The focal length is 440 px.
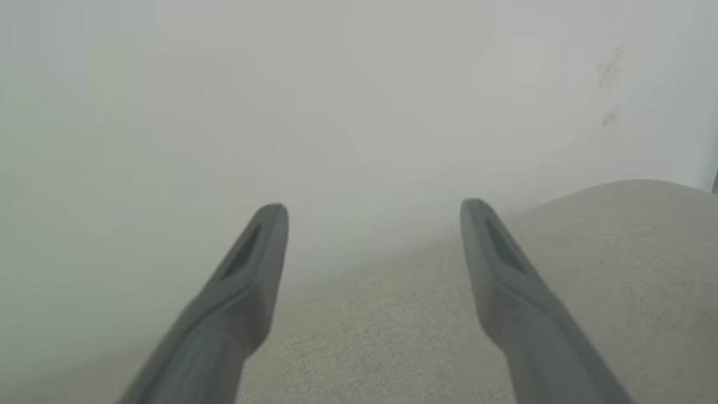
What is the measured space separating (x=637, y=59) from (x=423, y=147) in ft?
1.487

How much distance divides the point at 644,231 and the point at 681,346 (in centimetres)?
17.5

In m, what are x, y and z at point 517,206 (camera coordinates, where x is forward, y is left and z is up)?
(0.691, -0.256, -0.006)

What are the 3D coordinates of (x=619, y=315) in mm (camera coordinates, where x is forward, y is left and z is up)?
(305, -189, -82)

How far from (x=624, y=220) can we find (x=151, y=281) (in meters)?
0.500

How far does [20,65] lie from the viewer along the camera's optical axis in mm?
369

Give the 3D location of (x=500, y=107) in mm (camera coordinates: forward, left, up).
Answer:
(605, -201, 135)

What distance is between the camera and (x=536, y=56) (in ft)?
1.977

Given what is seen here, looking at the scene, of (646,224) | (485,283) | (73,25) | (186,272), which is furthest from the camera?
(186,272)

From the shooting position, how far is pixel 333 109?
1.630 feet

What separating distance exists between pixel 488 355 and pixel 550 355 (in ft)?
0.777

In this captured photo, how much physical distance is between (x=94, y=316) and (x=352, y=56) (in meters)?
0.382

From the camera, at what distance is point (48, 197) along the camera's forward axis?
0.411m

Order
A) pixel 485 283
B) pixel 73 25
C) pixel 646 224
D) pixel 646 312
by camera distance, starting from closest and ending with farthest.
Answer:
pixel 485 283
pixel 646 312
pixel 73 25
pixel 646 224

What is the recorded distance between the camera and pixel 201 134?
0.446 metres

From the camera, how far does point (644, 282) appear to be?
33.6 centimetres

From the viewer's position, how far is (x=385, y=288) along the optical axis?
1.221ft

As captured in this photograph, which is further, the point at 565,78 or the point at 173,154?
the point at 565,78

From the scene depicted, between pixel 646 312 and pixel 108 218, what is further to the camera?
pixel 108 218

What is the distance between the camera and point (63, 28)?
0.371 metres

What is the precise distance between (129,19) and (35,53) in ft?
0.256

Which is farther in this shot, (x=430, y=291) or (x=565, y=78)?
(x=565, y=78)

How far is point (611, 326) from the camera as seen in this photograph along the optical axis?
0.969 ft
